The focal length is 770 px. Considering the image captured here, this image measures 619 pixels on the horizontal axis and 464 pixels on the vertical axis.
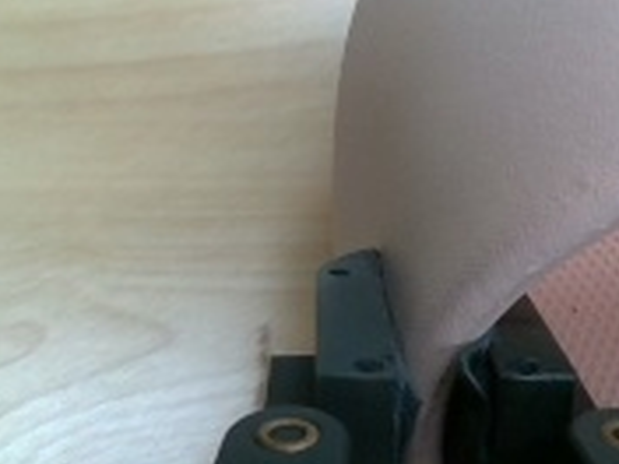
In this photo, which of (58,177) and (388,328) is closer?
(388,328)

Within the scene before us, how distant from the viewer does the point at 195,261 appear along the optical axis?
166 millimetres

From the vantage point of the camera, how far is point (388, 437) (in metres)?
0.079

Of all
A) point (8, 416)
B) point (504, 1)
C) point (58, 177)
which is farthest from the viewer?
point (58, 177)

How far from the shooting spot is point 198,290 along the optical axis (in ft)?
0.535

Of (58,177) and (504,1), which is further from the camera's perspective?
(58,177)

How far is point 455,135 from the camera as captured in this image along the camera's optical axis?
89 mm

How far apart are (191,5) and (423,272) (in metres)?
0.129

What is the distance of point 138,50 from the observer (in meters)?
0.186

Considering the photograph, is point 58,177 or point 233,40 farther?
point 233,40

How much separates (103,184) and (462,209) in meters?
0.104

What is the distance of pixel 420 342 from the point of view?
87 millimetres

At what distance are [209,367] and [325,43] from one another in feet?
0.294

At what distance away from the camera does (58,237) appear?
0.533 ft

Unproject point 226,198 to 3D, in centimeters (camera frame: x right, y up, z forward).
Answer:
(-1.8, 0.7, 17.4)

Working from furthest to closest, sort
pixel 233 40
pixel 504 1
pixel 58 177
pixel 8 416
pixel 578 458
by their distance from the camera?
pixel 233 40 → pixel 58 177 → pixel 8 416 → pixel 504 1 → pixel 578 458

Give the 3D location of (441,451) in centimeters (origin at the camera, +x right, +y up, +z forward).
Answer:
(1.6, -2.7, 9.0)

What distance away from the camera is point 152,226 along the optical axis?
0.167 m

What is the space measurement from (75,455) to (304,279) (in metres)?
0.060

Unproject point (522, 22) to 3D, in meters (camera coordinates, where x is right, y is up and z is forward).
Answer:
(0.024, 0.023, 0.087)

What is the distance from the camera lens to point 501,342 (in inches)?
3.32

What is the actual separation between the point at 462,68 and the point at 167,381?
0.092m

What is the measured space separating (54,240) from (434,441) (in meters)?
0.102
